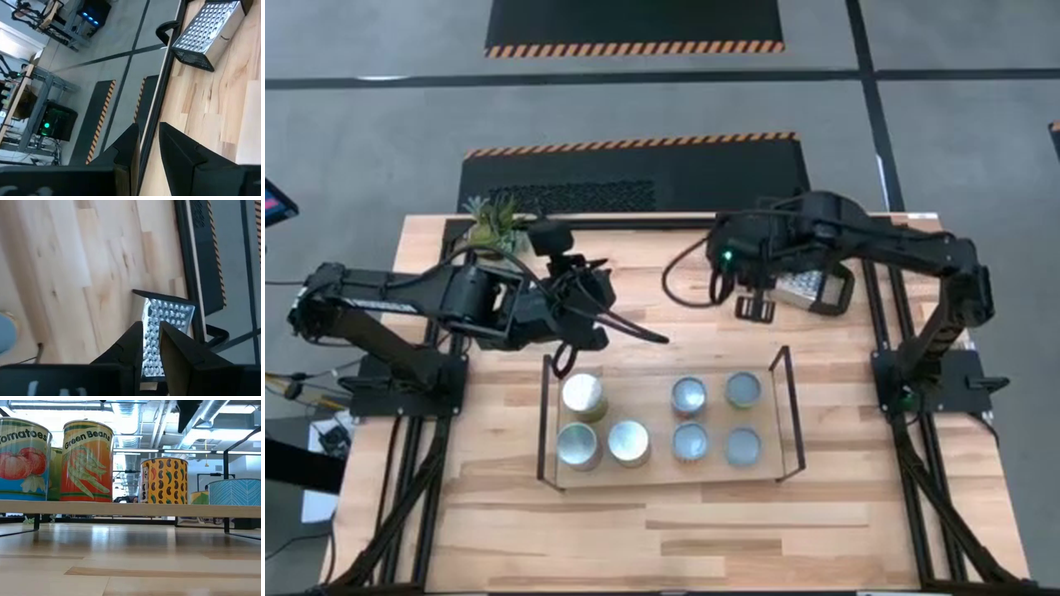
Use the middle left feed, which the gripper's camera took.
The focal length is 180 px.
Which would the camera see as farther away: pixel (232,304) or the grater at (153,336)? Pixel (232,304)
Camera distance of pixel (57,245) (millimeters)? 339 millimeters
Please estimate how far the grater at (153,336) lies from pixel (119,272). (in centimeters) 15.2 centimeters
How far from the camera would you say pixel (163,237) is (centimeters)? 41.5 centimeters
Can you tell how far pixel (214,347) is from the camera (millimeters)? 442 millimeters
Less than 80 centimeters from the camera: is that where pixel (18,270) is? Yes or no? Yes
